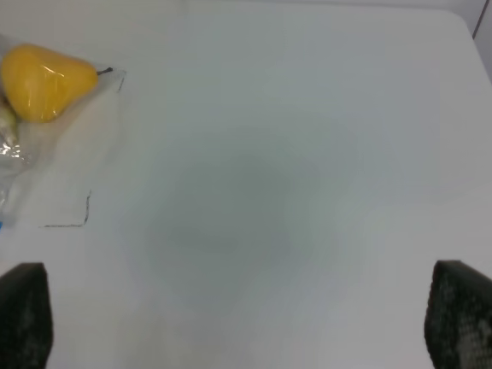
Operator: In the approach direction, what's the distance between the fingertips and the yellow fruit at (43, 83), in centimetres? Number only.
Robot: 40.1
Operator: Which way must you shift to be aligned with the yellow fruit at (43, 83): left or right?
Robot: left
